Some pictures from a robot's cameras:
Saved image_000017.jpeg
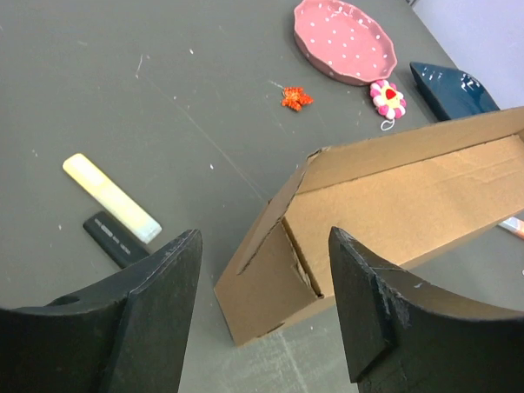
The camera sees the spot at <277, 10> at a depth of 57.7 cm.
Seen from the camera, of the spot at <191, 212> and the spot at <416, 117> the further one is the spot at <416, 117>.
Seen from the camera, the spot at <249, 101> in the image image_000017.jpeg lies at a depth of 46.5 cm.
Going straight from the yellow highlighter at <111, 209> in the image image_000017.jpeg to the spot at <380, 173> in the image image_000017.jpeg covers 25.2 cm.
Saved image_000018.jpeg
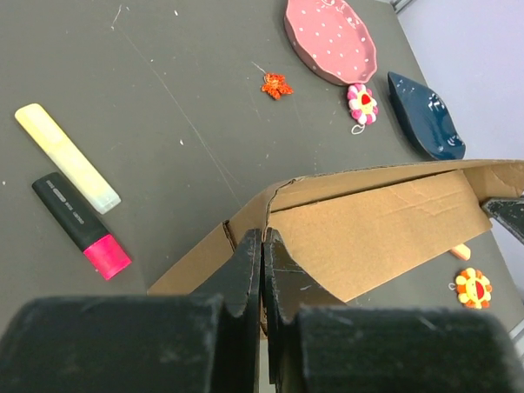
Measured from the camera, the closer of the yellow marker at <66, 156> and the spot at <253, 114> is the yellow marker at <66, 156>.
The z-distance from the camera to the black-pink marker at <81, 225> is 29.0 cm.
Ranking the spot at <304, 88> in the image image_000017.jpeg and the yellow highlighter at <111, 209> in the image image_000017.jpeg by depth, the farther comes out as the spot at <304, 88> in the image image_000017.jpeg.
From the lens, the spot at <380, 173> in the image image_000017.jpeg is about 22.8 cm away.
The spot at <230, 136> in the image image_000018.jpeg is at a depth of 41.8 cm.
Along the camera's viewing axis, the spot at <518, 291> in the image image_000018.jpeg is 65.1 cm out.
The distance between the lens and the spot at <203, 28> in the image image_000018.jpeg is 45.0 cm.
